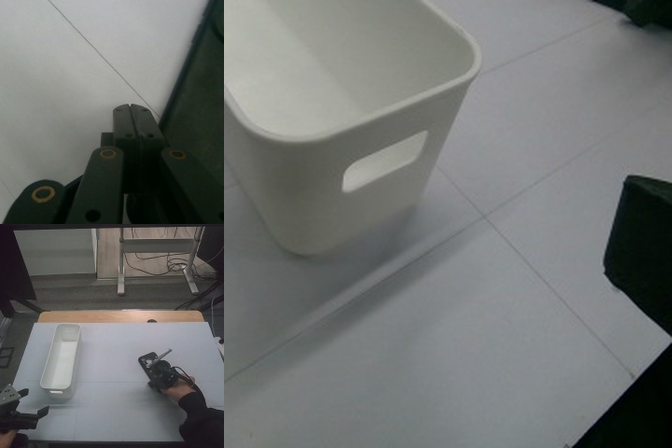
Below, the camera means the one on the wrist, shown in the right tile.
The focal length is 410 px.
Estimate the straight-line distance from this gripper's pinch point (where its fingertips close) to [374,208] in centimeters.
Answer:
9.0

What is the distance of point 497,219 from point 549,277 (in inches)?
1.66

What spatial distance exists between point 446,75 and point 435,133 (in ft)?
0.096

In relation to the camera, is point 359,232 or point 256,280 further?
point 359,232

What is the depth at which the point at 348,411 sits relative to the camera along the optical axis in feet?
0.547

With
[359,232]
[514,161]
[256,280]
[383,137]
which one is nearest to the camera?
[383,137]

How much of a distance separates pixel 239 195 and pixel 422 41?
0.123m

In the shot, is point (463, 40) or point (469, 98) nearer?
point (463, 40)

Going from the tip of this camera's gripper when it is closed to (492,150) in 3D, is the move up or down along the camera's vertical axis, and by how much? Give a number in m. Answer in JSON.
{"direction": "up", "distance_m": 0.043}

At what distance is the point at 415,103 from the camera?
0.454ft

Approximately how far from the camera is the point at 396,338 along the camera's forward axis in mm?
189

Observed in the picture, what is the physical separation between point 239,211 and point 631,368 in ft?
0.697

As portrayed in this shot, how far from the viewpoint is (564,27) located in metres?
0.359

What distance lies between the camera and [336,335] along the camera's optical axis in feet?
0.598

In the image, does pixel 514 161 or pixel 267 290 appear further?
pixel 514 161

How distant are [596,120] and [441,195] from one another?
0.138m

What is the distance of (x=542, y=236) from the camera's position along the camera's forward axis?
241mm

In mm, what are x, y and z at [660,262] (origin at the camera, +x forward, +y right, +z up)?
(83, 39, -7)

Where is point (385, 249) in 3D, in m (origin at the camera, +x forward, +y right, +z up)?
(0.212, -0.033, -0.013)

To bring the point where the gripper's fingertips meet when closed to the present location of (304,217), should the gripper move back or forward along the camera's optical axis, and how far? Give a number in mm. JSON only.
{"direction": "forward", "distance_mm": 55}

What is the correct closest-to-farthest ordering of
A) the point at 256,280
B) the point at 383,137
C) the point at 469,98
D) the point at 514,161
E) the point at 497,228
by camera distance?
the point at 383,137 < the point at 256,280 < the point at 497,228 < the point at 514,161 < the point at 469,98

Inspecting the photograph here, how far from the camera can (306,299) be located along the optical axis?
187mm

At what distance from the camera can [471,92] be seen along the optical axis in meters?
0.292

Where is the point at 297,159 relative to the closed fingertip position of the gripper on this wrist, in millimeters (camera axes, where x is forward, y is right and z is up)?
(20, -36, 17)

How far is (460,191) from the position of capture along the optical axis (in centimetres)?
24.4

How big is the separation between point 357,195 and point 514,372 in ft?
0.360

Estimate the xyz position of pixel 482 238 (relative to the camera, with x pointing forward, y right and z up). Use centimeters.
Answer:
(23.0, 1.8, -0.8)
